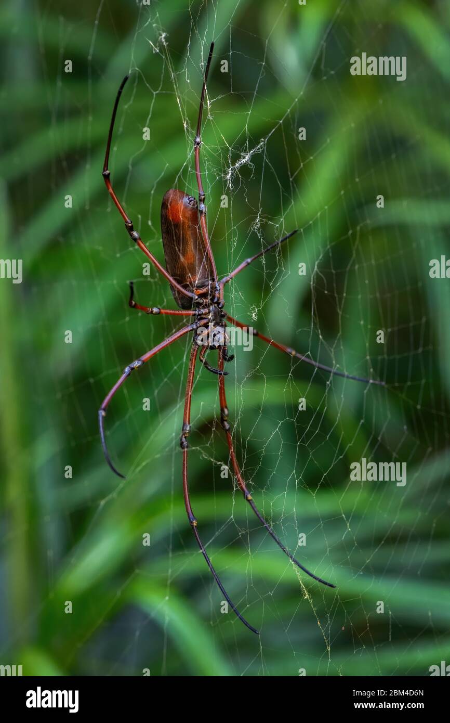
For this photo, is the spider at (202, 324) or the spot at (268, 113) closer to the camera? The spider at (202, 324).
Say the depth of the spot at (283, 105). 30.1 cm.
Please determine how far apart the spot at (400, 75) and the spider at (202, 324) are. 12.6 cm.
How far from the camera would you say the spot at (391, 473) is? 31.4 cm.
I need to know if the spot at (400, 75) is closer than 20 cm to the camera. No.
